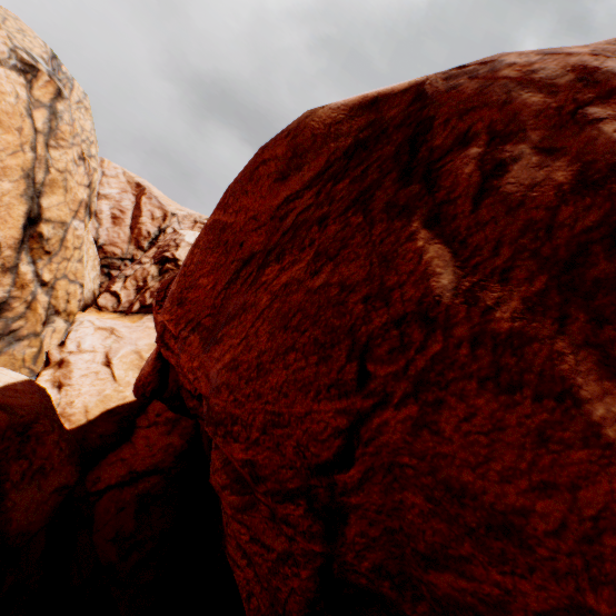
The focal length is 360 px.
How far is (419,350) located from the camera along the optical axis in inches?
150

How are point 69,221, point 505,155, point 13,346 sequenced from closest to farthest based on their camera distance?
point 505,155 < point 13,346 < point 69,221

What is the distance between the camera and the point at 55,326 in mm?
21838

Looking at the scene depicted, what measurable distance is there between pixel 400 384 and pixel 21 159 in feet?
73.5

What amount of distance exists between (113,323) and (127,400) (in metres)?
5.80

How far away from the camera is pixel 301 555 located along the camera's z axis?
507cm

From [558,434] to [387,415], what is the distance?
1515 mm

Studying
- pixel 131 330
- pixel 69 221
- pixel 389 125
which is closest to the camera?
pixel 389 125

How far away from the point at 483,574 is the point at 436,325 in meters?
2.27

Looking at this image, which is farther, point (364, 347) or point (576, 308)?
point (364, 347)

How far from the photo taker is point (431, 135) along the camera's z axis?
4832 mm

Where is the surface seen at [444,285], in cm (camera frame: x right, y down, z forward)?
(145, -25, 385)

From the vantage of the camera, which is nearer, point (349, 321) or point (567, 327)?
point (567, 327)

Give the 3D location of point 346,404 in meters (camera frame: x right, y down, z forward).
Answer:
(0.44, 1.11, 4.23)

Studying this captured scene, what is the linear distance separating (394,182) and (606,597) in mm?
4421

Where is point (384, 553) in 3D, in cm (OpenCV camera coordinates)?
(89, 288, 440)

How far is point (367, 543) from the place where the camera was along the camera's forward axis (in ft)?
14.7

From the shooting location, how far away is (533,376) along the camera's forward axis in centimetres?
324

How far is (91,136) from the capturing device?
24733 mm

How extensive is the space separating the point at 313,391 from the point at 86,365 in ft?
73.3

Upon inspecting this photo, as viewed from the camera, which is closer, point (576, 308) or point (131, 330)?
point (576, 308)

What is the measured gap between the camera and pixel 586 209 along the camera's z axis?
364cm

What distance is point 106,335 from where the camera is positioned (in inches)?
938
